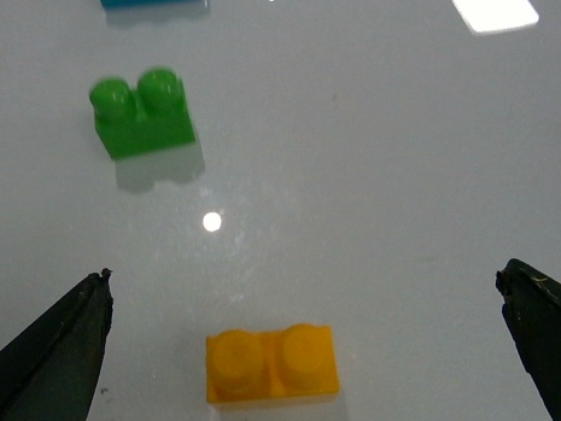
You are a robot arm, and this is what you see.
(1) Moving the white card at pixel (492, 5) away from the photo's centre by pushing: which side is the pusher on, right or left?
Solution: Left.
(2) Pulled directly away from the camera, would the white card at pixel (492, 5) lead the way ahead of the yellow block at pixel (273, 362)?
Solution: Yes.
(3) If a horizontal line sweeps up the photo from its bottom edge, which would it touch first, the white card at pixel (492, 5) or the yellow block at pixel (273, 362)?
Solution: The yellow block.
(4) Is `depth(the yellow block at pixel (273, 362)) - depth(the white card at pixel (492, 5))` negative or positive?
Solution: Negative.
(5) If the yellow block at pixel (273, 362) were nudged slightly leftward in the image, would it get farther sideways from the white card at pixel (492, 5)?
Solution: Yes.
